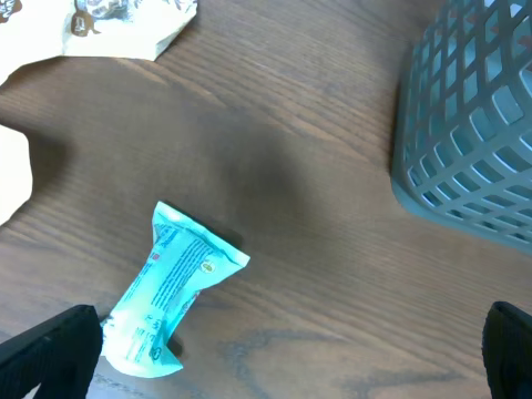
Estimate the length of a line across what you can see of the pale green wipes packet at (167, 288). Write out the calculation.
Physical span ≈ 11.3 cm
Edges: (117, 369), (205, 228)
Apparent span = √((205 - 117)² + (369 - 228)²) = 166 px
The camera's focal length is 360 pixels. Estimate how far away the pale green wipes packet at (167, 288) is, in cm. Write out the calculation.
Distance from the camera = focal length · physical span / apparent span = 360 · 11.3 / 166 = 24.5 cm
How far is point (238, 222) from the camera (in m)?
0.32
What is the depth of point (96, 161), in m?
0.31
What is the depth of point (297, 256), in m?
0.32
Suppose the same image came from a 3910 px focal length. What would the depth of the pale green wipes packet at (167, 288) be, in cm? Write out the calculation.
Distance from the camera = focal length · physical span / apparent span = 3910 · 11.3 / 166 = 266.2 cm
